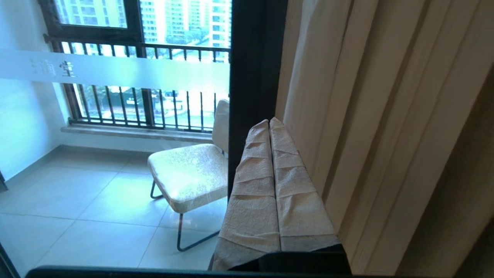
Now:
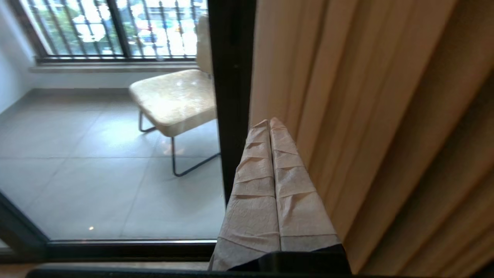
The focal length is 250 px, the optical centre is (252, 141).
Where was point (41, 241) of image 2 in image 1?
out of view
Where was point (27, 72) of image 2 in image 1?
[59, 131]
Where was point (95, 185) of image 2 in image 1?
[98, 252]
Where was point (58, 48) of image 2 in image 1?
[91, 112]
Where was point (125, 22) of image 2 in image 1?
[153, 95]
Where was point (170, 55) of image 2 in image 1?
[188, 126]
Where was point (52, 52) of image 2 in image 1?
[85, 115]
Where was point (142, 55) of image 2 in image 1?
[163, 124]
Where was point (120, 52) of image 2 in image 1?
[144, 120]
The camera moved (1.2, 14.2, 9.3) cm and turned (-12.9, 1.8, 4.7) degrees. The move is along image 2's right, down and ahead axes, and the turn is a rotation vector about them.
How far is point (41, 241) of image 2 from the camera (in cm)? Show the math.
Same point in image 1: out of view, so can't triangulate
Depth ≈ 110.9 cm
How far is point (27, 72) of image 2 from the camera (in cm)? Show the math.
Same point in image 1: (59, 131)
Lens distortion: too large to triangulate
Depth ≈ 212.6 cm
